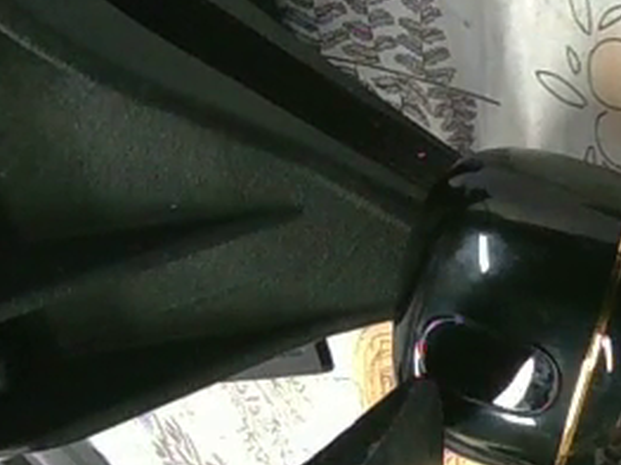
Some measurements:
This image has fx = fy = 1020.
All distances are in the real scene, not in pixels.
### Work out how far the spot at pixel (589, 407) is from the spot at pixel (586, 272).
19 millimeters

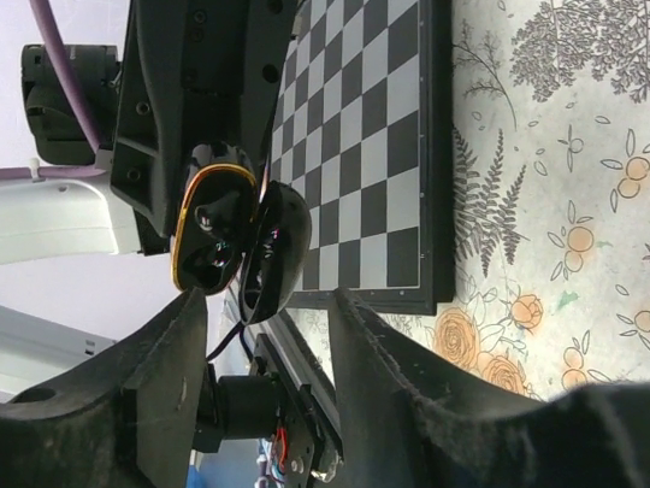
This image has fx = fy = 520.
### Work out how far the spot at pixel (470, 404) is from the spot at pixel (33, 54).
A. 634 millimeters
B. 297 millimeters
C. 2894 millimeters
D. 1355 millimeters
B. 297 millimeters

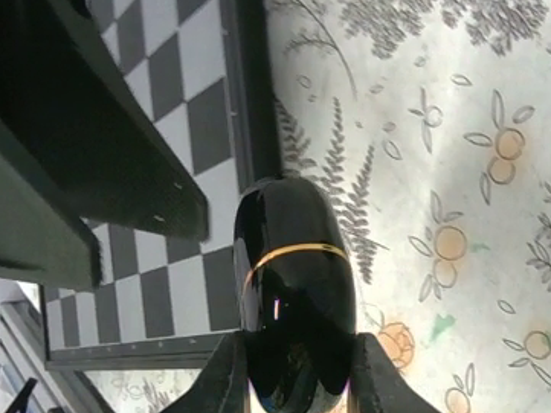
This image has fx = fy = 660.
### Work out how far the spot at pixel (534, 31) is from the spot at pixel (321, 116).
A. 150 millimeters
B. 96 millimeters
B. 96 millimeters

